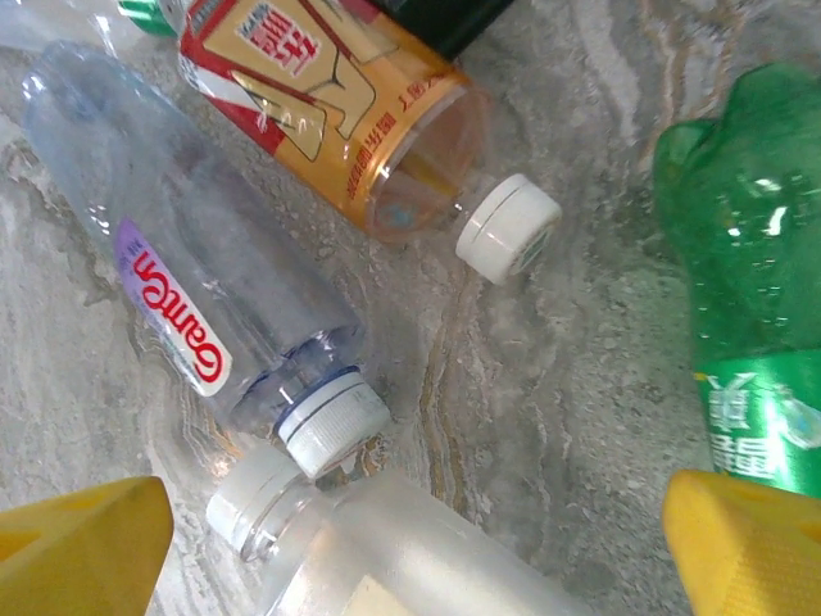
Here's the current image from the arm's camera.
hand move to the green bottle at x=736, y=176: Right 8 cm; up 5 cm; forward 5 cm
